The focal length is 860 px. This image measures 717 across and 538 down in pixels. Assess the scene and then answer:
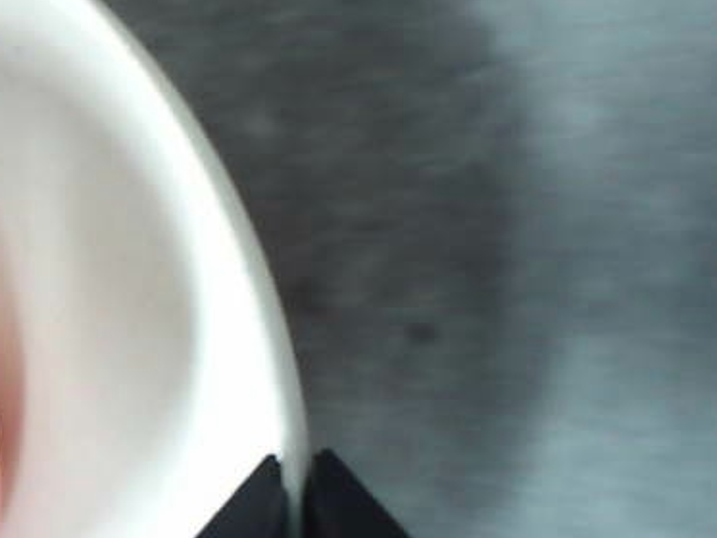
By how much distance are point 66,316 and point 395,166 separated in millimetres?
69

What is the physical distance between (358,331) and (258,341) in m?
0.034

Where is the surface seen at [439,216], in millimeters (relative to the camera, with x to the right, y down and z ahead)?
(15, -10, 161)

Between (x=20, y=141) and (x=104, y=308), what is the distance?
37 millimetres

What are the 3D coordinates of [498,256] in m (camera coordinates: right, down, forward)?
(0.025, -0.002, 0.156)

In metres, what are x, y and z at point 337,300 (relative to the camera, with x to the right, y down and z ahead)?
(-0.004, 0.006, 0.171)

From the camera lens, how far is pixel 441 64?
0.526 feet

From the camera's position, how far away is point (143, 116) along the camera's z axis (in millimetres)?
147

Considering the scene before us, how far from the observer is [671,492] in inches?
5.69

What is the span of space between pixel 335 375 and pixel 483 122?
57 mm

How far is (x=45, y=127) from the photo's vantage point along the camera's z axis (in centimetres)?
15.9

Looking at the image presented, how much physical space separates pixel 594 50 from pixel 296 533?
93 millimetres

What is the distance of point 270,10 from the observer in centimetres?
17.7

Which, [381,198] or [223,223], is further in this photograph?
[381,198]

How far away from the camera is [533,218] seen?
0.153 metres

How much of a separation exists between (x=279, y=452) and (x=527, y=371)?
0.157 feet

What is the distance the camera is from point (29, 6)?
6.23 inches

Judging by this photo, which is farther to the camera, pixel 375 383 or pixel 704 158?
pixel 375 383

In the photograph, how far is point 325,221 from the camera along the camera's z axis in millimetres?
172

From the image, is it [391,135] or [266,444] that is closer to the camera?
[266,444]

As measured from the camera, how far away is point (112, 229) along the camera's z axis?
155 mm
